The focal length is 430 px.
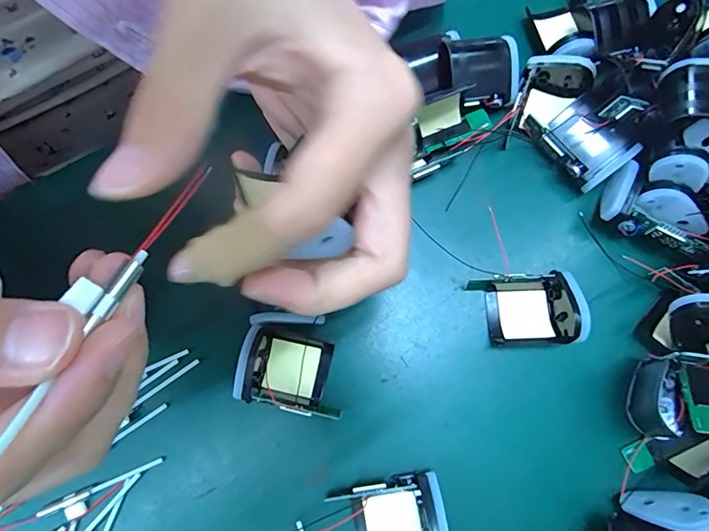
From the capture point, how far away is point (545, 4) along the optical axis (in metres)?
0.270

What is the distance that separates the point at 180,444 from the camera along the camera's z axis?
21.0 cm

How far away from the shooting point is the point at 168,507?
204 millimetres

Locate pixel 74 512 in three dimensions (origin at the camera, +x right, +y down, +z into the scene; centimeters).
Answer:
(-13.2, 11.7, 20.1)

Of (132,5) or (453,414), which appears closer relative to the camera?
(132,5)

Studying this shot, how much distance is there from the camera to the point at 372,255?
0.133m

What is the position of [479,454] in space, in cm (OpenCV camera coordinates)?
(6.2, 9.4, 21.3)

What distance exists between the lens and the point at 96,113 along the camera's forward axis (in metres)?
0.263

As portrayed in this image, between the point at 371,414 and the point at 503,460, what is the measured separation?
0.227ft

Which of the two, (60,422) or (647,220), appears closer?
(60,422)

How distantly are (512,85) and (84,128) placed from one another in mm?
256

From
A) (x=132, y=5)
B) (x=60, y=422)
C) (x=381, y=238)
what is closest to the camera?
(x=60, y=422)

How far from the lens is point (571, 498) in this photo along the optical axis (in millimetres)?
207

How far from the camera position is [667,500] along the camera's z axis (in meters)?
0.186

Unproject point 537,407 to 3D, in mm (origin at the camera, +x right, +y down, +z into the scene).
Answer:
(94, 73, 220)

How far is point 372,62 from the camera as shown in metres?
0.113

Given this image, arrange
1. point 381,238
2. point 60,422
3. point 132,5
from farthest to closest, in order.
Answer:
point 132,5
point 381,238
point 60,422

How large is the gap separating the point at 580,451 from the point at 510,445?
0.035 meters

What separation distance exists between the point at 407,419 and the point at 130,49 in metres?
0.222

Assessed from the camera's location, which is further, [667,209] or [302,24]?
[667,209]

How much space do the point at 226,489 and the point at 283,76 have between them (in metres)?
0.189

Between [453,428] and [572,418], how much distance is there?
0.203ft

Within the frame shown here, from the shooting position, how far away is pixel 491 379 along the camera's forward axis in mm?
220
